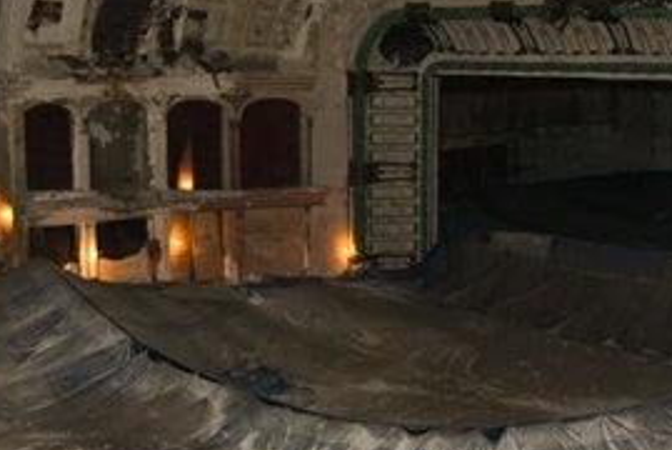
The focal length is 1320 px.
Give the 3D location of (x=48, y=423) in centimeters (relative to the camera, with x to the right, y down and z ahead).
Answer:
(-232, 161, 1092)

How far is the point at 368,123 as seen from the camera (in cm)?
2020

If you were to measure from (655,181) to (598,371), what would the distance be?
13.6 meters

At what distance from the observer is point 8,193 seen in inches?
713

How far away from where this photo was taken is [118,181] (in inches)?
762

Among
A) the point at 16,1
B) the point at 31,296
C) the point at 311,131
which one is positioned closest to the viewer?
the point at 31,296

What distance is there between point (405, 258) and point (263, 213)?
7.54 feet

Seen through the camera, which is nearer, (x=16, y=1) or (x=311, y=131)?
(x=16, y=1)

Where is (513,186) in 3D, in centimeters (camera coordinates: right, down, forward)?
(363, -79, 2696)

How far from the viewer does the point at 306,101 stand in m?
20.5

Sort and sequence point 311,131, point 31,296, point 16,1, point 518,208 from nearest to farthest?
point 31,296 < point 16,1 < point 311,131 < point 518,208

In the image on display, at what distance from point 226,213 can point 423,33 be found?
4.01m

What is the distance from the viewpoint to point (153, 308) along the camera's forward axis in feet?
42.9

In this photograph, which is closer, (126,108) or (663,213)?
(126,108)

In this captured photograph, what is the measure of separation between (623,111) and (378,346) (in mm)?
15556

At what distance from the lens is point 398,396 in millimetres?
12535

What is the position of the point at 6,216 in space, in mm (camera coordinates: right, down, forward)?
(-4401, -117, 18140)

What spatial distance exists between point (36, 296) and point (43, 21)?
642 cm

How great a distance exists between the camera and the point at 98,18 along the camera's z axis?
18.1 meters

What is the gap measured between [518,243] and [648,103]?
1092cm

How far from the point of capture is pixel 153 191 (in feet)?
63.6

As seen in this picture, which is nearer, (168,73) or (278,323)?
(278,323)

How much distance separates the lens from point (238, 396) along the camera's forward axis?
10.7m
